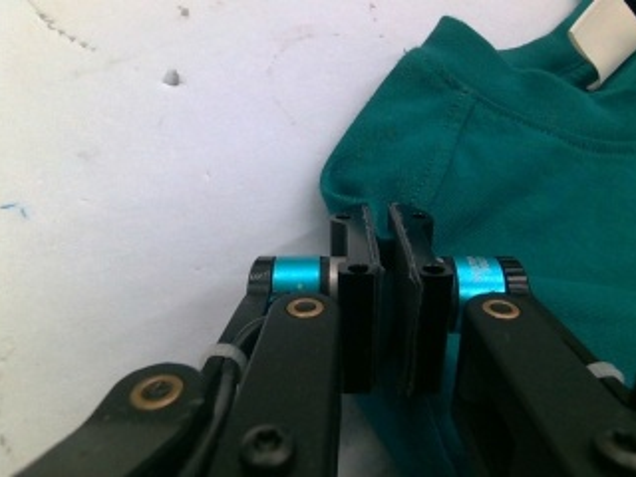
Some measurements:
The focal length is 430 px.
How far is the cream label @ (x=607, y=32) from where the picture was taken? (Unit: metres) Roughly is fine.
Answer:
around 0.14 m
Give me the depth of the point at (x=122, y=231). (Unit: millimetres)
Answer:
around 111 mm
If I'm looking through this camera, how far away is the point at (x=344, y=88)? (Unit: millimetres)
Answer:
around 144 mm
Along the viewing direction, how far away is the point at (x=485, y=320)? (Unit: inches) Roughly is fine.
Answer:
around 3 in
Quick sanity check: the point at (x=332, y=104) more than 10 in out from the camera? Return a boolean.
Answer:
false
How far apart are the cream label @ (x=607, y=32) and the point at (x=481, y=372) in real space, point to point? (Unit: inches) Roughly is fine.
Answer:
around 6 in
